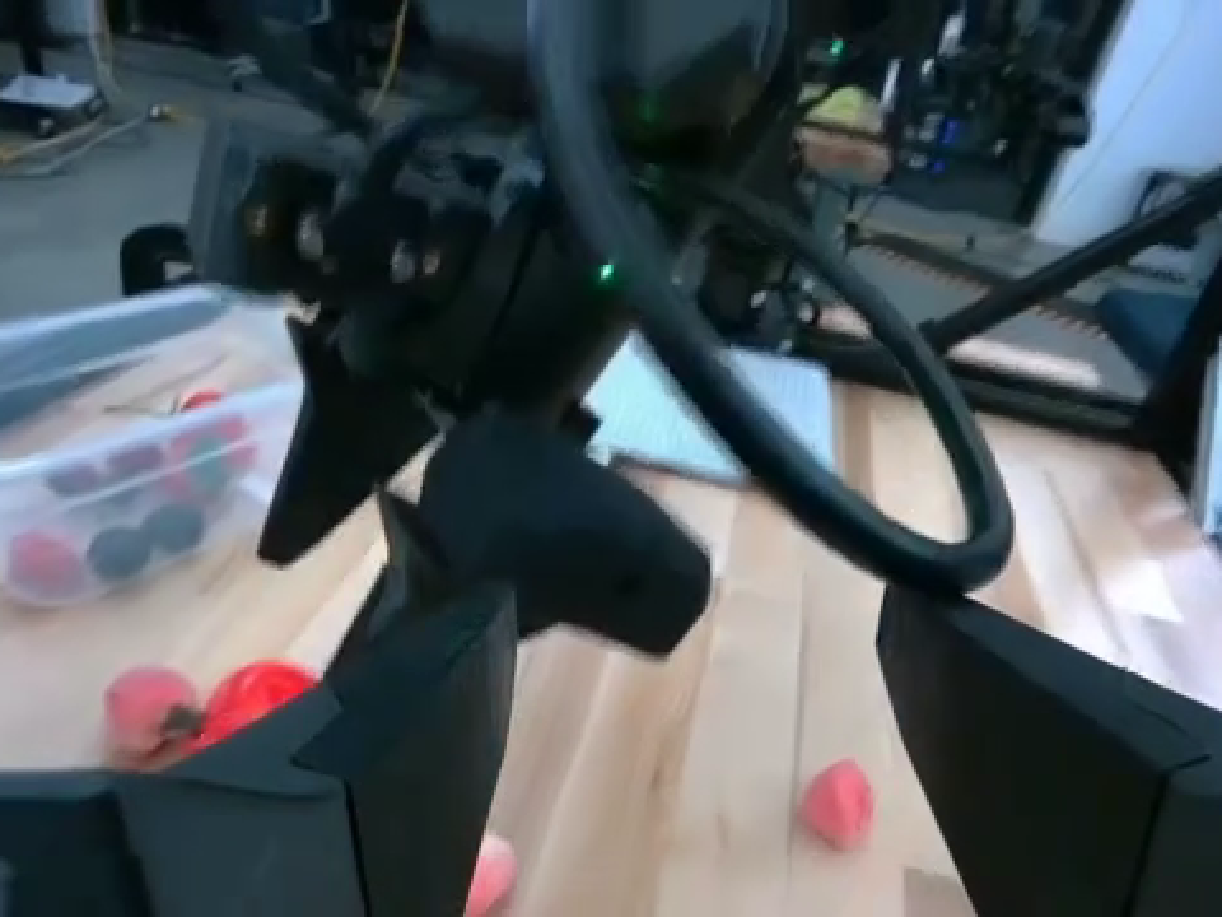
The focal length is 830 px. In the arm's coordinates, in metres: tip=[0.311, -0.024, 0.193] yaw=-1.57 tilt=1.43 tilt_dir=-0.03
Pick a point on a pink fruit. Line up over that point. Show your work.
Pink fruit: at (838, 803)
Where the gripper would land: (693, 611)
Offset right in the picture: about 0.109 m
Offset up in the picture: about 0.127 m, after correcting for the viewing angle (in raw pixels, the point is below the landing spot)
Picture right, in the arm's axes = (cos(yaw), sin(yaw)) = (cos(-1.57), sin(-1.57)) = (0.001, -1.000)
Picture up, in the arm's axes = (-sin(yaw), cos(yaw)) = (1.000, 0.001)
Move = offset right * picture right + offset up * picture up = 0.109 * (0.001, -1.000) + 0.127 * (1.000, 0.001) = (0.127, -0.109) m
Goal = tip + move = (0.311, -0.024) + (0.127, -0.109) = (0.438, -0.133) m
Distance to move = sqrt(0.127^2 + (-0.109)^2) = 0.167 m
Lined up already (within 0.02 m)? 0.167 >= 0.02, so no
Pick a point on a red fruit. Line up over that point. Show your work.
Red fruit: at (154, 699)
Where the gripper would land: (693, 611)
Offset right in the picture: about -0.147 m
Offset up in the picture: about 0.132 m, after correcting for the viewing angle (in raw pixels, the point is below the landing spot)
Picture right, in the arm's axes = (cos(yaw), sin(yaw)) = (cos(-1.57), sin(-1.57)) = (0.001, -1.000)
Picture up, in the arm's axes = (-sin(yaw), cos(yaw)) = (1.000, 0.001)
Move = offset right * picture right + offset up * picture up = -0.147 * (0.001, -1.000) + 0.132 * (1.000, 0.001) = (0.132, 0.147) m
Goal = tip + move = (0.311, -0.024) + (0.132, 0.147) = (0.443, 0.123) m
Distance to move = sqrt(0.132^2 + 0.147^2) = 0.198 m
Lined up already (within 0.02 m)? 0.198 >= 0.02, so no
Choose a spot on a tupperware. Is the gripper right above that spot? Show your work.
Tupperware: at (136, 480)
Where the gripper would land: (693, 611)
Offset right in the picture: about -0.186 m
Offset up in the picture: about 0.203 m
Picture right, in the arm's axes = (cos(yaw), sin(yaw)) = (cos(-1.57), sin(-1.57)) = (0.001, -1.000)
Picture up, in the arm's axes = (-sin(yaw), cos(yaw)) = (1.000, 0.001)
Move = offset right * picture right + offset up * picture up = -0.186 * (0.001, -1.000) + 0.203 * (1.000, 0.001) = (0.203, 0.186) m
Goal = tip + move = (0.311, -0.024) + (0.203, 0.186) = (0.514, 0.162) m
Distance to move = sqrt(0.203^2 + 0.186^2) = 0.275 m
Lined up (within 0.02 m)? 0.275 >= 0.02, so no
